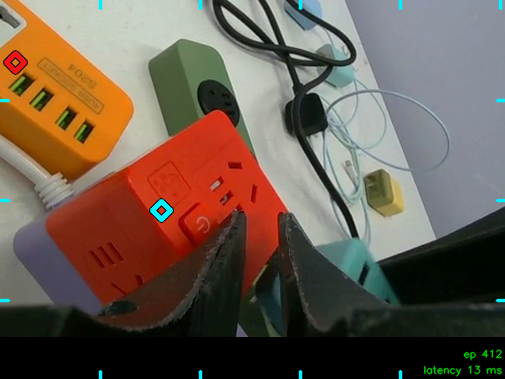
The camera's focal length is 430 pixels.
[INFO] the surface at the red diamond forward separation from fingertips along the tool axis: 6.5 centimeters
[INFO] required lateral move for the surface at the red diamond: left
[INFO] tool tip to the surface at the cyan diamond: 3.5 centimeters
